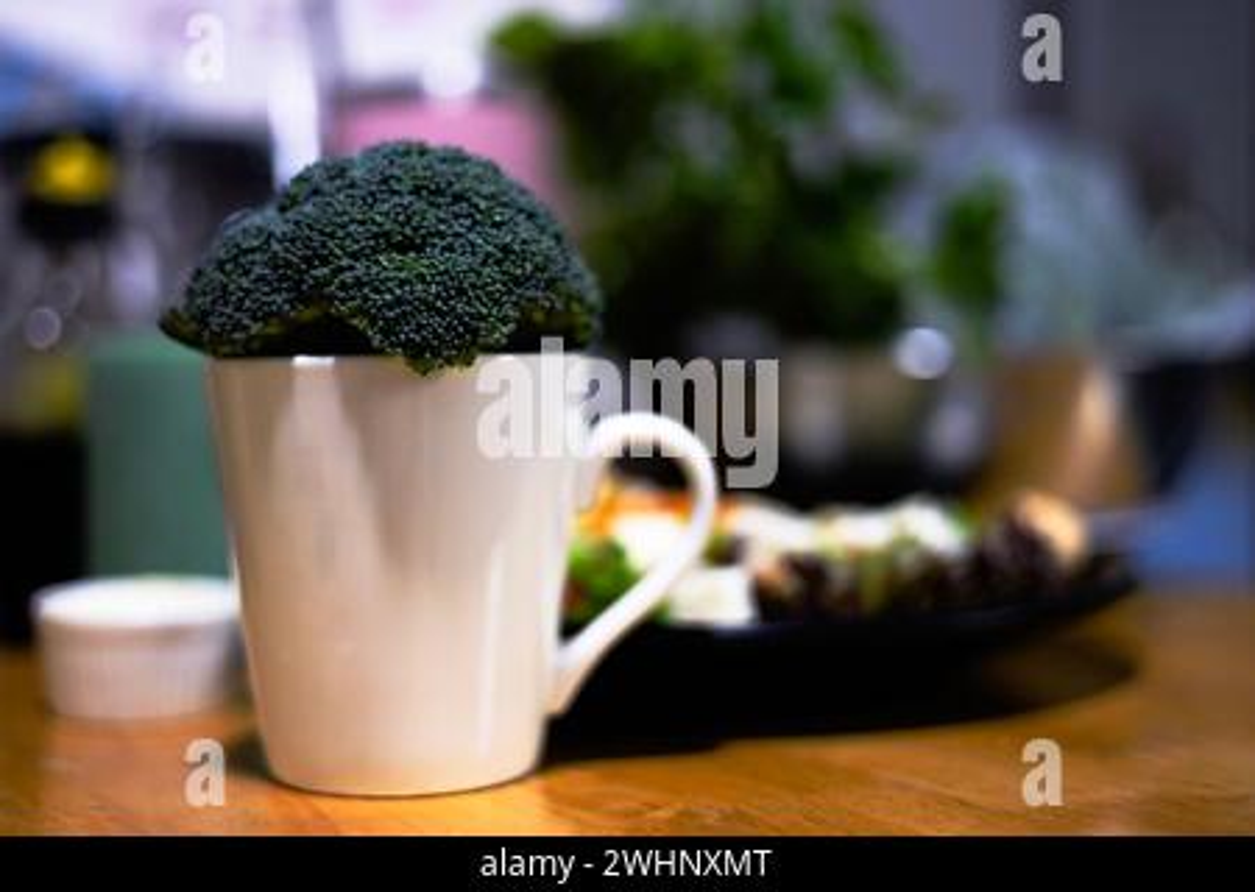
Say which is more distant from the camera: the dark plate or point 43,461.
Point 43,461.

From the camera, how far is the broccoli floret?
577 mm.

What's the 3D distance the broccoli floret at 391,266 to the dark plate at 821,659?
183 mm.

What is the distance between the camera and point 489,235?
586 mm.

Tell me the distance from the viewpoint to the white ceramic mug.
590 mm.

